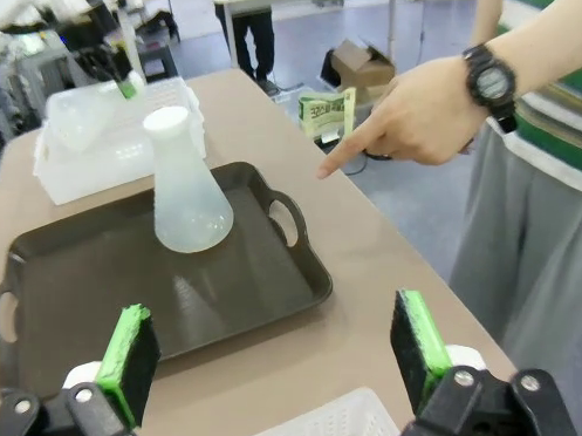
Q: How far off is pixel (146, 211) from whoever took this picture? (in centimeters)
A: ~58.8 centimeters
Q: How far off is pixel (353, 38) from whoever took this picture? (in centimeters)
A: ~362.7 centimeters
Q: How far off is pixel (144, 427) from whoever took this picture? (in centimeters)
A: ~35.8 centimeters
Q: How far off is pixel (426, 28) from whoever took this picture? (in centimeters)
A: ~368.4 centimeters
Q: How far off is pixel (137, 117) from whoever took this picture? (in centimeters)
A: ~72.9 centimeters
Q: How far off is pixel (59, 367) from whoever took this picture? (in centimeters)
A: ~40.1 centimeters
